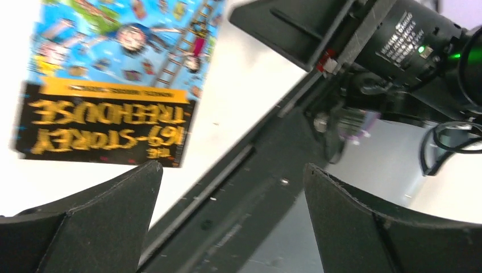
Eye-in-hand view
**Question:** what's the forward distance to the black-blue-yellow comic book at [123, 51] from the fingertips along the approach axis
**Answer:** 8.8 centimeters

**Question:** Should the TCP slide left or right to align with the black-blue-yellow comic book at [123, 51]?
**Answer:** Left

